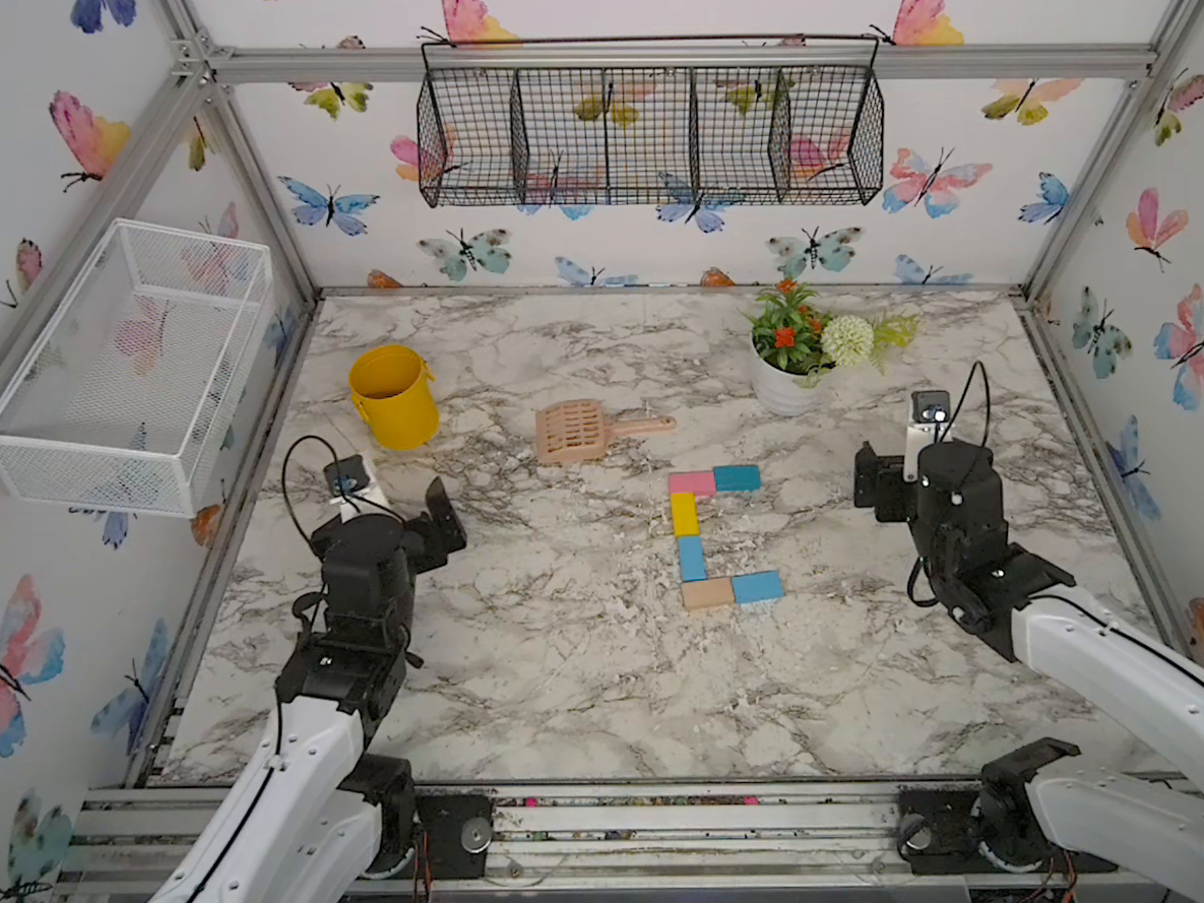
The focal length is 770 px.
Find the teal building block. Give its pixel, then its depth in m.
(727, 477), 1.010 m
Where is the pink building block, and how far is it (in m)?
(698, 484), 1.006 m
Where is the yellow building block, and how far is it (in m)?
(684, 517), 0.972 m
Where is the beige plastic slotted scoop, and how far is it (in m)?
(569, 432), 1.050 m
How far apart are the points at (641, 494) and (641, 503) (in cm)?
1.3
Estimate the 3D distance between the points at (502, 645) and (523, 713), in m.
0.080
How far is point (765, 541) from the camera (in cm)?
96.1
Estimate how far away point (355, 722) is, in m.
0.568
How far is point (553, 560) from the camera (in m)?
0.945
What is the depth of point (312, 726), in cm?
55.2
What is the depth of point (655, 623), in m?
0.896
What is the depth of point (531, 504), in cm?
99.5
